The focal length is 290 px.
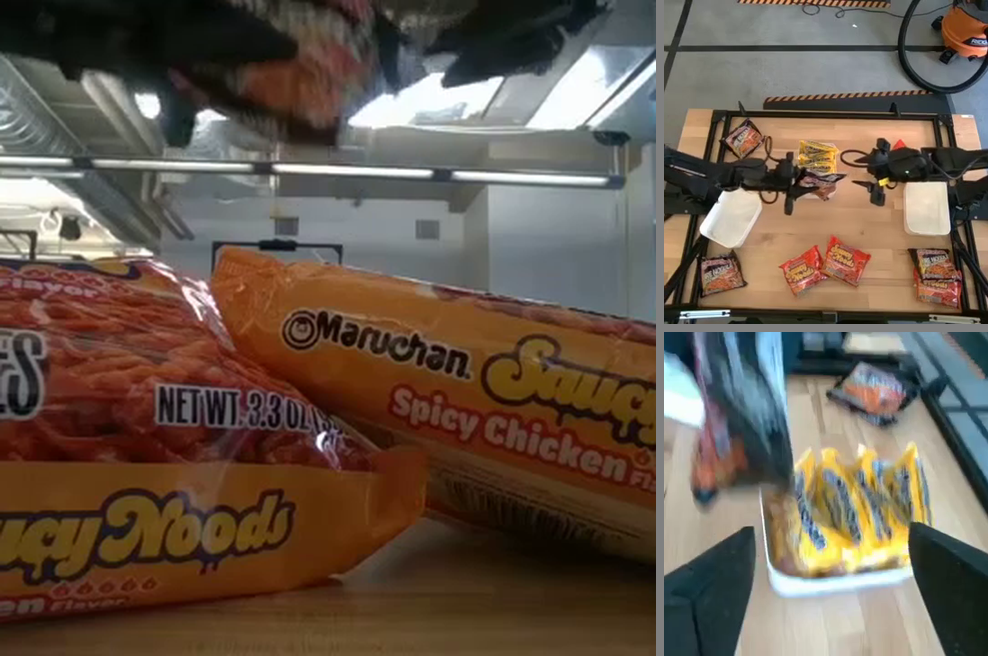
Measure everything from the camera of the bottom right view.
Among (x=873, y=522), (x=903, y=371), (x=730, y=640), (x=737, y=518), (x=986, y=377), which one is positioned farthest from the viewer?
(x=986, y=377)

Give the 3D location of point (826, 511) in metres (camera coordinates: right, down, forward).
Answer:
(0.000, 0.019, 0.323)

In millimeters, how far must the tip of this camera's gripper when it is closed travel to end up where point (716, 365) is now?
112

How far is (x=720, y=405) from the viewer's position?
0.494ft

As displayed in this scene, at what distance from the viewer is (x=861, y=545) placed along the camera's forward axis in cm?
28.0

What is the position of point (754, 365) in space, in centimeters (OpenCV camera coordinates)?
(-3.8, -6.9, 15.1)

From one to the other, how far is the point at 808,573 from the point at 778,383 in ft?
0.656

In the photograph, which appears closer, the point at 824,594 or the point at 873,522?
the point at 873,522

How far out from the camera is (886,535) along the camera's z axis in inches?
11.55

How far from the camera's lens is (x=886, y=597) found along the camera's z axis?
0.362 m

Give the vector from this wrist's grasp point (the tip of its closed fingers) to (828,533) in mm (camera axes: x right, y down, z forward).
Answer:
(0, 20, 168)

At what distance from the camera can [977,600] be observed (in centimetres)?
7.3

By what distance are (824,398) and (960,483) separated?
0.951 ft

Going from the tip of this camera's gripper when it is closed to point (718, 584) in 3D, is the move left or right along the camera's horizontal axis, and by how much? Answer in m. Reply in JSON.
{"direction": "left", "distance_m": 0.027}

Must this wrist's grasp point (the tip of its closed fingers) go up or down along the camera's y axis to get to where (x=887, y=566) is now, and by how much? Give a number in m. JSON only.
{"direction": "down", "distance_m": 0.058}

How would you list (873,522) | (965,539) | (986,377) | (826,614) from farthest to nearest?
(986,377) → (965,539) → (826,614) → (873,522)

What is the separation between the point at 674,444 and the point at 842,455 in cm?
26.7

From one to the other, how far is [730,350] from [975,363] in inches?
116.06

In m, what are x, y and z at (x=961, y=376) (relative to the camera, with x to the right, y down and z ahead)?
(1.077, -0.942, 2.401)

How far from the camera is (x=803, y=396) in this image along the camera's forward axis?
1.823 ft

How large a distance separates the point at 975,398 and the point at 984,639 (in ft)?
8.312

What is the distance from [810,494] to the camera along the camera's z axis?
0.306m

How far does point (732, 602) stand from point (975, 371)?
2918 mm

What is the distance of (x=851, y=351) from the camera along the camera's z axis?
2.120ft

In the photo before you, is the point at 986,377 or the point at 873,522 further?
the point at 986,377

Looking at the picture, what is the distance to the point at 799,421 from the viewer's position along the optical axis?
0.512 meters
